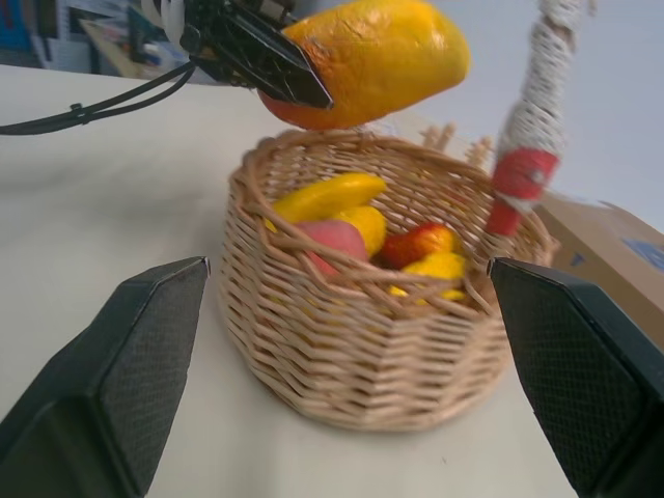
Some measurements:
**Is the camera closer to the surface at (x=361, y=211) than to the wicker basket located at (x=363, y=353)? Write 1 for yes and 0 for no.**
0

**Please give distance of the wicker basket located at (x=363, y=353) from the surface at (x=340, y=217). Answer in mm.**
142 millimetres.

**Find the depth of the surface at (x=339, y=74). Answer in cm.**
20.2 centimetres.

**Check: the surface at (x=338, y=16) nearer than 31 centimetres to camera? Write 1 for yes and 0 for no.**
1

